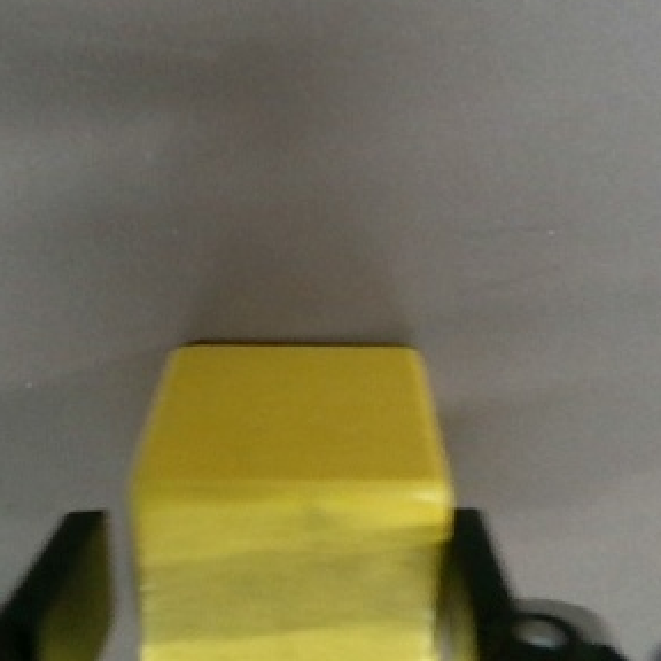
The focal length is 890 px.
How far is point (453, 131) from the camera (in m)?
0.166
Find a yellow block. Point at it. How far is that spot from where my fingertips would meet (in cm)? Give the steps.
Where the fingertips would meet: pixel (272, 549), depth ≈ 16.4 cm
Yellow block: pixel (292, 492), depth ≈ 14.2 cm
Forward = object depth - fingertip depth = 14.2 - 16.4 = -2.2 cm
Right of the fingertips ≈ 0.5 cm
Down from the fingertips ≈ -1.7 cm
Total distance = sqrt(forward^2 + right^2 + down^2) = sqrt((-2.2)^2 + 0.5^2 + (-1.7)^2) = 2.8 cm
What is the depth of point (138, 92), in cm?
16.3
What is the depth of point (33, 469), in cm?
18.9
